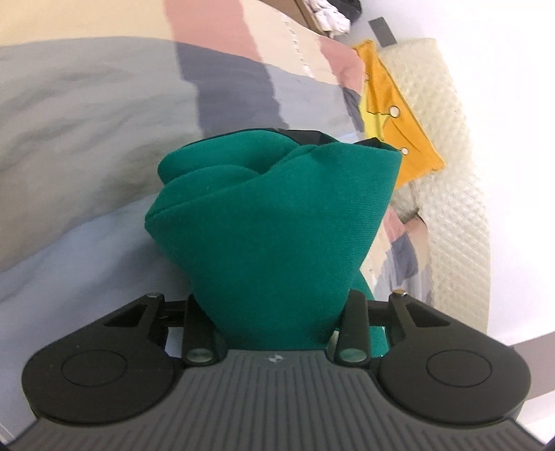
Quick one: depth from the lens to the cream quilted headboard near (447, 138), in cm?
~93.2 centimeters
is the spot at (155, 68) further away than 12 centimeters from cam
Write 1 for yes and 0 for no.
1
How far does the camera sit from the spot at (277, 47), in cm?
~41.5 centimeters
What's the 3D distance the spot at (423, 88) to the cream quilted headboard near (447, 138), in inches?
~9.5 inches
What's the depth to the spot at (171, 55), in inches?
~7.6 inches
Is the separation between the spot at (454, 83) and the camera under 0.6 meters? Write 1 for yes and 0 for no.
0
